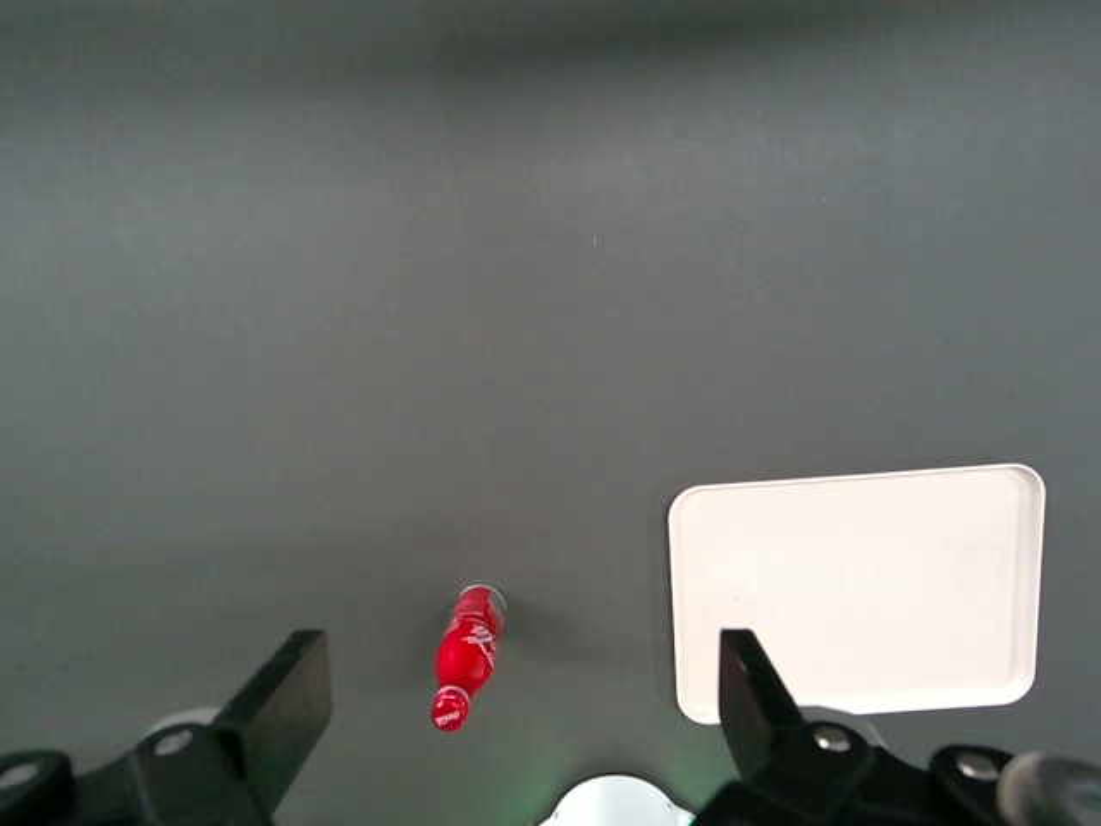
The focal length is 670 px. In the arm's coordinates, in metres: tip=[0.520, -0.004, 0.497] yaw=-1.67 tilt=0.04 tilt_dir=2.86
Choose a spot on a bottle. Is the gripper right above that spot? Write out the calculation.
Bottle: at (467, 658)
Going straight down, the gripper lands at: (554, 383)
Error right in the image: about -0.079 m
Error up in the image: about -0.221 m
Image right, in the arm's axes = (cos(yaw), sin(yaw)) = (cos(-1.67), sin(-1.67)) = (-0.099, -0.995)
Image up, in the arm's axes = (-sin(yaw), cos(yaw)) = (0.995, -0.099)
Move = error right * image right + error up * image up = -0.079 * (-0.099, -0.995) + (-0.221) * (0.995, -0.099) = (-0.212, 0.100) m
New position = tip + move = (0.520, -0.004) + (-0.212, 0.100) = (0.308, 0.096) m
Length of the move = sqrt((-0.212)^2 + 0.100^2) = 0.234 m
Lined up (within 0.02 m)? 0.234 >= 0.02, so no
